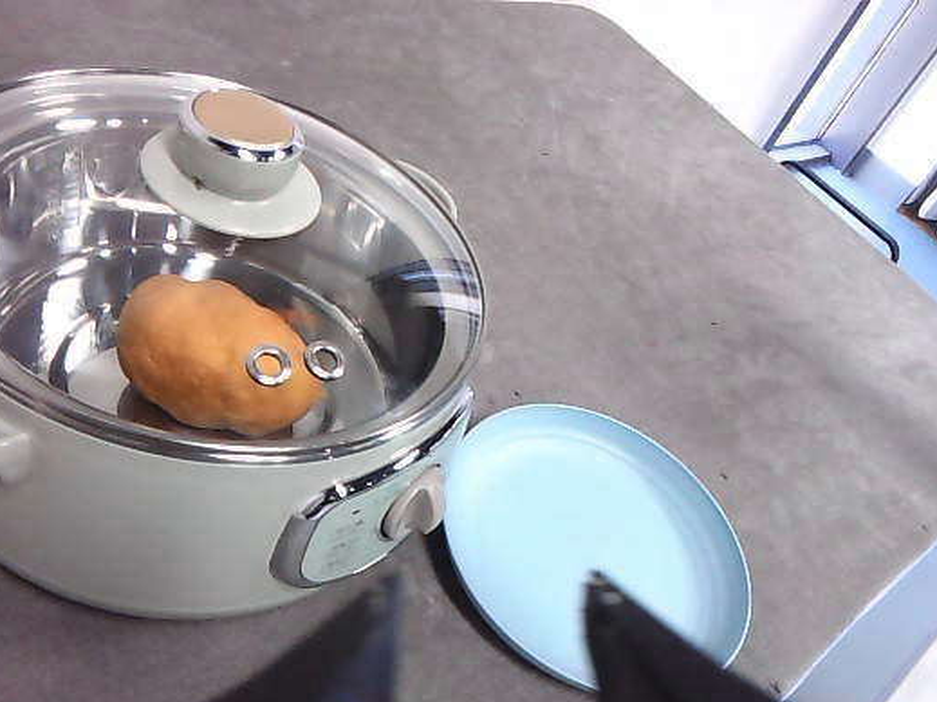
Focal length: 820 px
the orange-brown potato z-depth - 351 mm.
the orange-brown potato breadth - 64 mm.
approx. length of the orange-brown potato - 90 mm.
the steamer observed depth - 304 mm.
